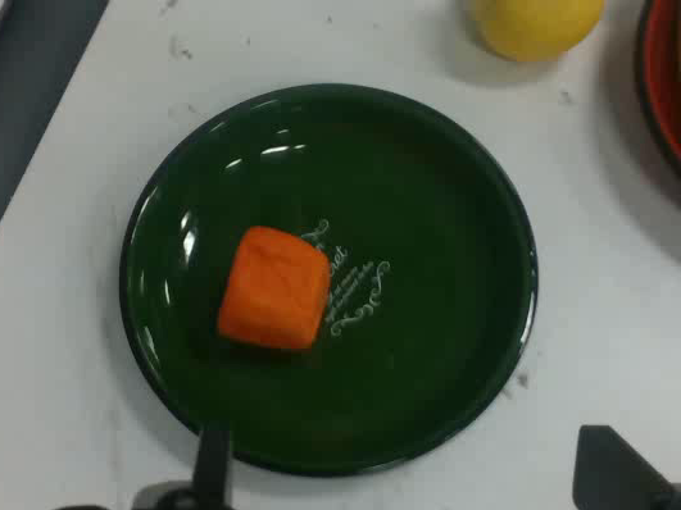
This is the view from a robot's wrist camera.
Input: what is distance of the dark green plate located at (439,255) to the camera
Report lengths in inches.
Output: roughly 17.0in
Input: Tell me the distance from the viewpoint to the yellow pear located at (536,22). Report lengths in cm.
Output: roughly 43.0cm
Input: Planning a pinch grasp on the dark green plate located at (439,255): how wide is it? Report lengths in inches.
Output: roughly 8.7in
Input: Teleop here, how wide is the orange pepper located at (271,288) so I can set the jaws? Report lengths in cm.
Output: roughly 5.3cm
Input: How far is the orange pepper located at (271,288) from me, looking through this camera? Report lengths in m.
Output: roughly 0.386m
